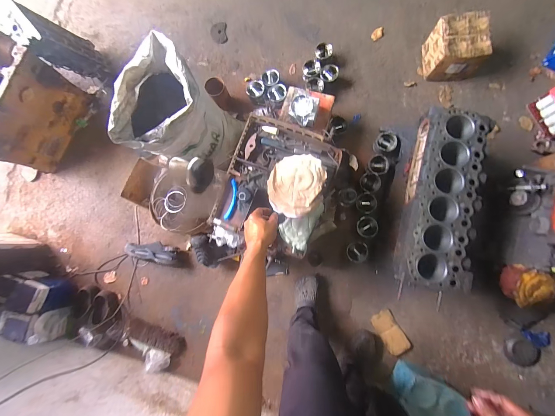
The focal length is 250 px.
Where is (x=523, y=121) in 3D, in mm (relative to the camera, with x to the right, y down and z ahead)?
(1189, -417, 1219)

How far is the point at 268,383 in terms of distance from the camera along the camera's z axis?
3.599 feet

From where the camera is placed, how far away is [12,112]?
111.7cm

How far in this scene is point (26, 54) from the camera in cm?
106.2

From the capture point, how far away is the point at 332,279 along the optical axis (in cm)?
119.2

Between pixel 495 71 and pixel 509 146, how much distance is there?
43.4cm

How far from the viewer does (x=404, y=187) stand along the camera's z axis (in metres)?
1.05

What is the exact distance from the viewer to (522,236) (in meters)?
1.00

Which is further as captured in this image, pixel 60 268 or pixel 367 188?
pixel 60 268

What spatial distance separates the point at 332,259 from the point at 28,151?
5.197 feet

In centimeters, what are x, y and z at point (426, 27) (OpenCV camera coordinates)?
(78.1, -94.6, 131.9)

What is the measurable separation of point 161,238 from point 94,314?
0.47 meters

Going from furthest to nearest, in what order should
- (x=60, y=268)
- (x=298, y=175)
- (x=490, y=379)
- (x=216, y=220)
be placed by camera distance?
1. (x=60, y=268)
2. (x=490, y=379)
3. (x=216, y=220)
4. (x=298, y=175)

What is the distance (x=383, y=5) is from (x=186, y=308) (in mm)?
1890

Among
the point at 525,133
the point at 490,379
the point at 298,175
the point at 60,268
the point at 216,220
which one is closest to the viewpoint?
the point at 298,175

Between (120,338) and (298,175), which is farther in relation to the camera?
(120,338)

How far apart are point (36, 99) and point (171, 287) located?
1097 millimetres

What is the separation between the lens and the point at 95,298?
1282mm

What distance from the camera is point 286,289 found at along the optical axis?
1223 millimetres

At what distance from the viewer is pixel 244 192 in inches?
36.05

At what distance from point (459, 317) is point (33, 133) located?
2.19m

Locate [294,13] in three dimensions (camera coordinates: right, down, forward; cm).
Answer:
(9.3, -107.2, 139.1)

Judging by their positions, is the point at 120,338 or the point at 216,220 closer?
the point at 216,220
